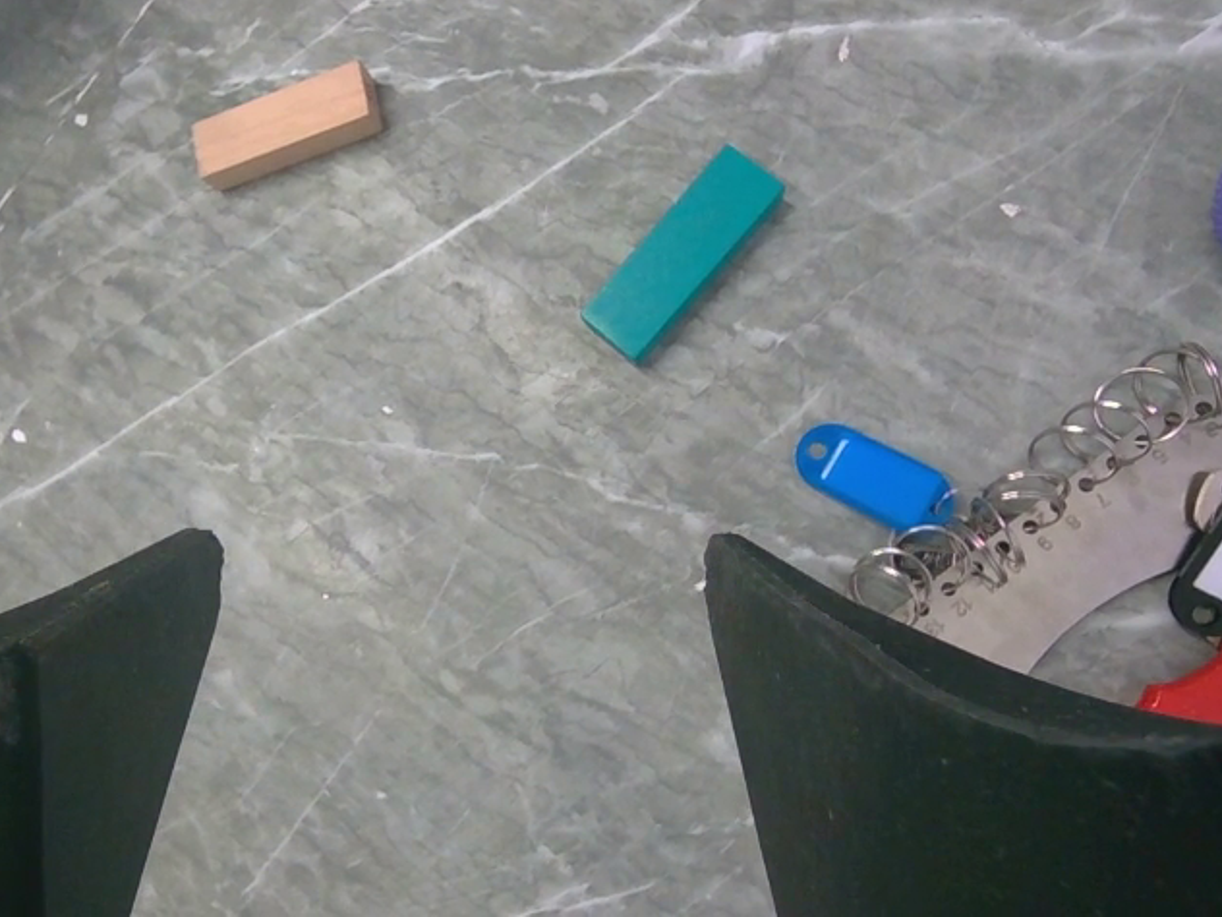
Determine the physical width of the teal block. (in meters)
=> The teal block has a width of 0.026 metres.
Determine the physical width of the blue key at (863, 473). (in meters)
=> The blue key at (863, 473) has a width of 0.022 metres.
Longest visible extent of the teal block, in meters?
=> Tip to tip, the teal block measures about 0.076 metres.
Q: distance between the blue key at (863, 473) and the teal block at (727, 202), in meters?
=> The blue key at (863, 473) and the teal block at (727, 202) sit about 0.098 metres from each other.
